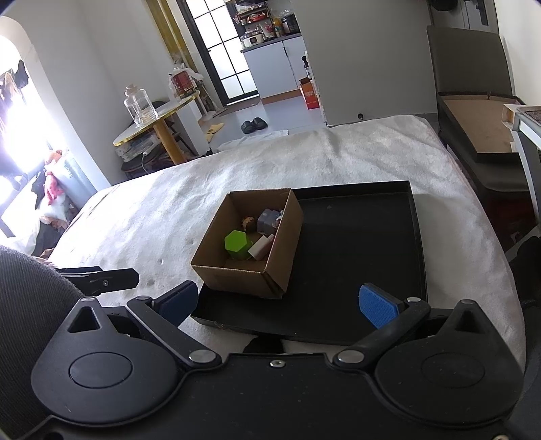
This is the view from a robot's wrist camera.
(1) which is wider irl, the green hexagonal block @ [237, 243] or the box @ [265, 278]?
Solution: box
(2) From the viewpoint of the camera, is the black tray @ [359, 233] to the right or left of the box @ [265, 278]?
Solution: right
(3) When the black tray @ [359, 233] is moved to the green hexagonal block @ [237, 243], does it go right or left in the photo?
Solution: left
